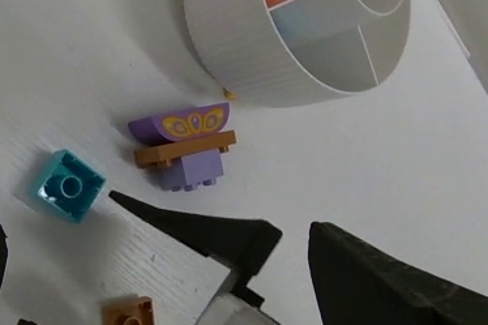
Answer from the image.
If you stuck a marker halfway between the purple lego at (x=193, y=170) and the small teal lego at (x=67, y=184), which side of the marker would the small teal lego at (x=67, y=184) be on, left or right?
left
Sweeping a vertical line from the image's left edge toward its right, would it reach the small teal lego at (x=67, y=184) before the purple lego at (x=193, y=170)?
yes
